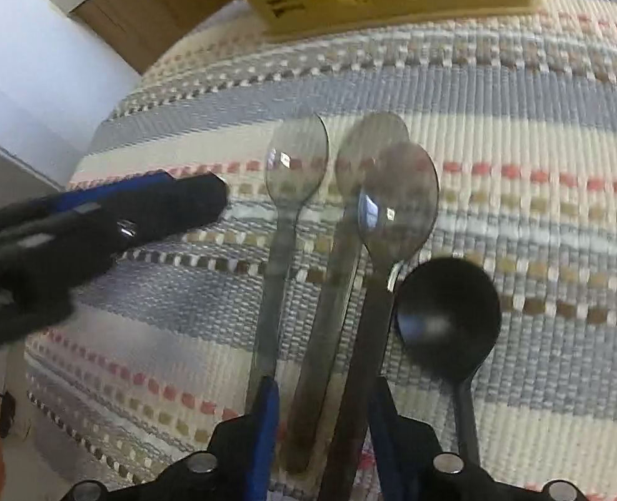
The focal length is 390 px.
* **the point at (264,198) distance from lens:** 19.8cm
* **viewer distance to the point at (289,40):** 24.4cm
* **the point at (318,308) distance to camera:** 16.2cm
